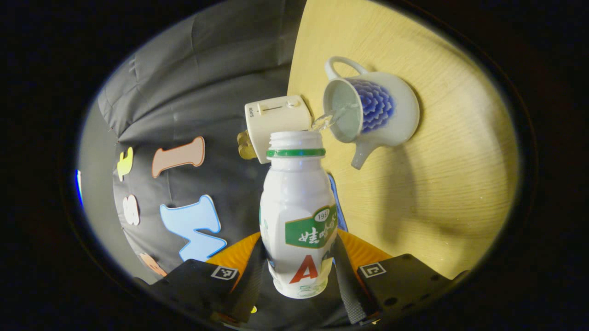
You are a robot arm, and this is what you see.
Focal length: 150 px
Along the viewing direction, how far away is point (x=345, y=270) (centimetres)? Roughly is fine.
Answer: Estimated at 7 cm.
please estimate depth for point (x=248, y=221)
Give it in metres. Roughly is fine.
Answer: About 0.47 m.
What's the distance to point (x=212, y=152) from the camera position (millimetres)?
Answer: Point (x=212, y=152) sits about 513 mm away.
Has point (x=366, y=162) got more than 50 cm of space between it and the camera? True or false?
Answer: false
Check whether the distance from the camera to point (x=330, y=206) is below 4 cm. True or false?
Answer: false
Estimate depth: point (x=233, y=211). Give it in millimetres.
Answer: Point (x=233, y=211) sits about 464 mm away.
